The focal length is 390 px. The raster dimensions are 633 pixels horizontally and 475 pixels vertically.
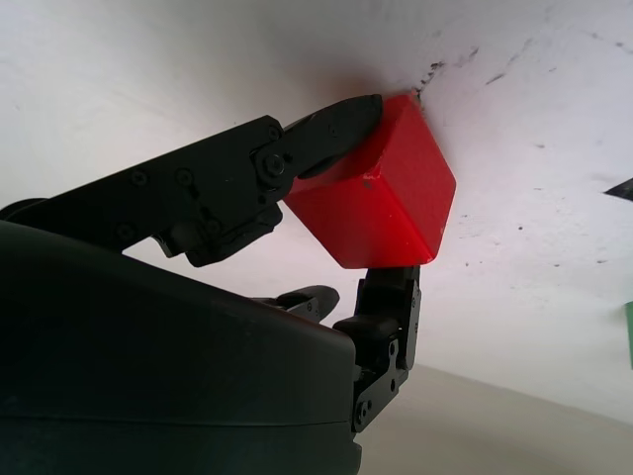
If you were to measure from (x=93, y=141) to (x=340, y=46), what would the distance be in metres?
0.210

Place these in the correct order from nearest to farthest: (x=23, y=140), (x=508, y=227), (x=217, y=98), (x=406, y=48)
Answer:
(x=406, y=48)
(x=217, y=98)
(x=508, y=227)
(x=23, y=140)

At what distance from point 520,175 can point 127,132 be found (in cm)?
23.6

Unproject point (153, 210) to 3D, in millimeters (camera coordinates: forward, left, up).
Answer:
(77, 34, 6)

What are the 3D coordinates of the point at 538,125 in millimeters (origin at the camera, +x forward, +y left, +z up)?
(160, -88, 47)

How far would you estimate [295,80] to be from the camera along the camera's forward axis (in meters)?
0.173

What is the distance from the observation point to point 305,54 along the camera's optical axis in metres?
0.159

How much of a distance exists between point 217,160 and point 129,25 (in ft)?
0.426

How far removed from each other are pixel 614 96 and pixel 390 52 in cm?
8.3

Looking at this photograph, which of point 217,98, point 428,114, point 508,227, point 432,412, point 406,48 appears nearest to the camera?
point 406,48

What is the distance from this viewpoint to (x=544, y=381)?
0.593 metres

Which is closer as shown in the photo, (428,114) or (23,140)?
(428,114)

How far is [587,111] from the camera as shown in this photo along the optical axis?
147 mm

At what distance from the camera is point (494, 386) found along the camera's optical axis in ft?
2.345

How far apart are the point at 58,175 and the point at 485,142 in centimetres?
35.4

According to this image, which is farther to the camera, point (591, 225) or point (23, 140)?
point (23, 140)

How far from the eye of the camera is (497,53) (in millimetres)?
136

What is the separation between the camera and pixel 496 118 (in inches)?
6.38

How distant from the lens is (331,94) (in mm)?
175

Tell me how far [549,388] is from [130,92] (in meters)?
0.708

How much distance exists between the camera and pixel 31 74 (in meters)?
0.223

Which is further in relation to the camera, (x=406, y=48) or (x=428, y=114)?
(x=428, y=114)

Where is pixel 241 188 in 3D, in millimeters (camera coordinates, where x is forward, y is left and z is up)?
(91, 19, 12)
